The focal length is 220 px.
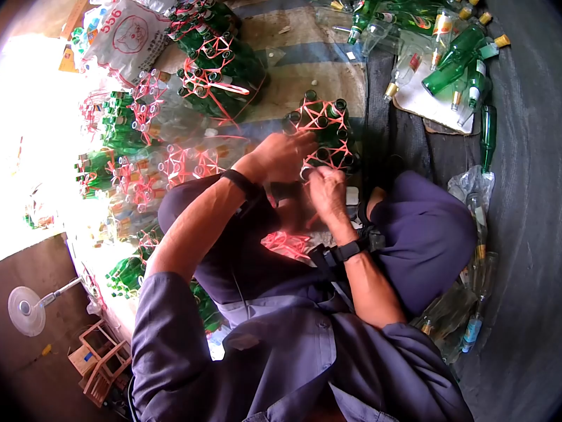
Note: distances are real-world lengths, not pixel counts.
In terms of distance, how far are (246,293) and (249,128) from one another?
0.567 meters

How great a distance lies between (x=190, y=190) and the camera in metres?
0.353

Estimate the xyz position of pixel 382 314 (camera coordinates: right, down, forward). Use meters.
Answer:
(0.165, 0.170, 0.298)

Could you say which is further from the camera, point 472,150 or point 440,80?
point 472,150

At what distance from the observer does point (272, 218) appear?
59.3 centimetres

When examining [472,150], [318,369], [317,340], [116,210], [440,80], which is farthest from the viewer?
[116,210]

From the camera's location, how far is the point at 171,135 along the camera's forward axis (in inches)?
26.14

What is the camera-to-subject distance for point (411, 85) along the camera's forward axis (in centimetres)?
54.0

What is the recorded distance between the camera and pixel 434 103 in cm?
53.9

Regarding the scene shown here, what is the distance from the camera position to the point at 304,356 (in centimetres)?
22.6

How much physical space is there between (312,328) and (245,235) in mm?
226

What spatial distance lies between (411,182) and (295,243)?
1.500 feet

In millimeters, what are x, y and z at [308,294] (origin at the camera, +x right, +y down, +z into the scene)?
(52, 165, 405)

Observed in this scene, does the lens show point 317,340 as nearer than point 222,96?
Yes

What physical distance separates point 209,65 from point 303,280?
673 millimetres

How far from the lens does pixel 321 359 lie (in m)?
0.211

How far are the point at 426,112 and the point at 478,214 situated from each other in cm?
40.6

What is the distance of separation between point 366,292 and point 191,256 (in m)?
0.279

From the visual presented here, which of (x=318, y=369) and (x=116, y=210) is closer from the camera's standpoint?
(x=318, y=369)

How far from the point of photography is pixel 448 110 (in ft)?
1.683

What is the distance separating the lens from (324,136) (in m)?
0.573

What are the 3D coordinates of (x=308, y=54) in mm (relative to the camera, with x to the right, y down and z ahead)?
(88, -556, 622)

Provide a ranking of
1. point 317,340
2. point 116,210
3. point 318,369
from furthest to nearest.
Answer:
1. point 116,210
2. point 317,340
3. point 318,369
